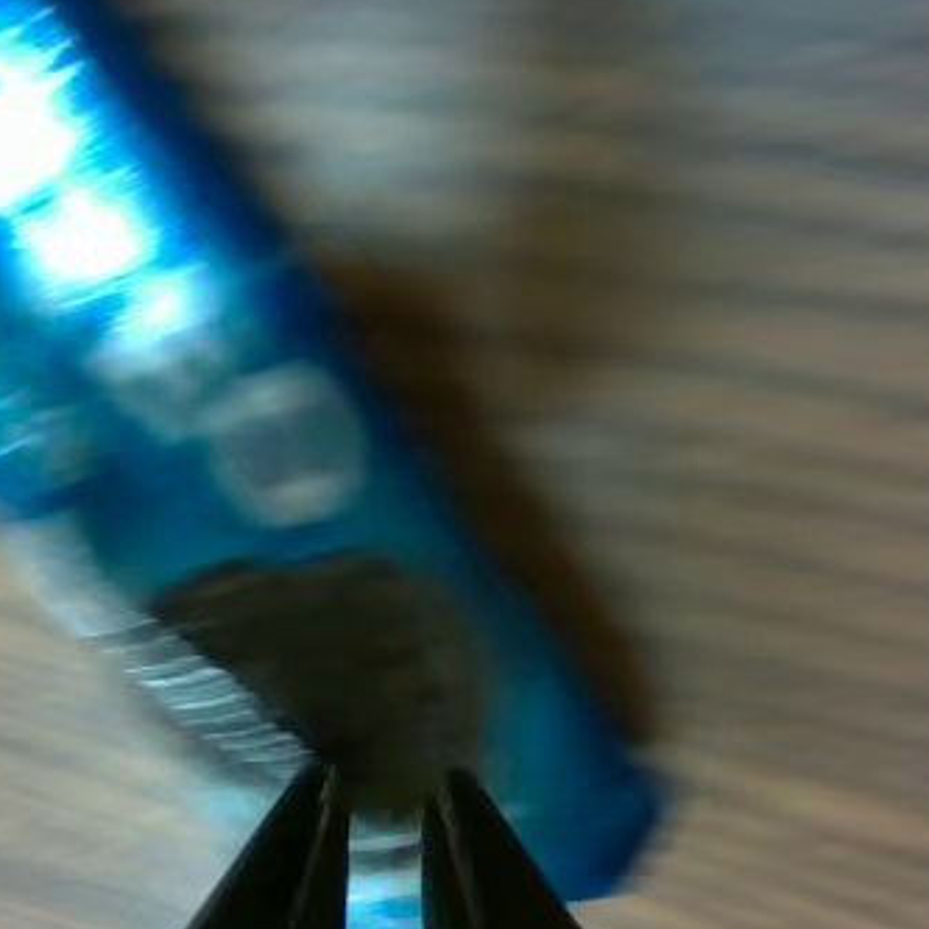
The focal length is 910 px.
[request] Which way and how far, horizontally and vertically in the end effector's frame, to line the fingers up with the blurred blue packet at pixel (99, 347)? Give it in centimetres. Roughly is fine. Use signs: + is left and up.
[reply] 3, 4
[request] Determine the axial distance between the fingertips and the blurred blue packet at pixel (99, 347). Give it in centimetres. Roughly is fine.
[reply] 4
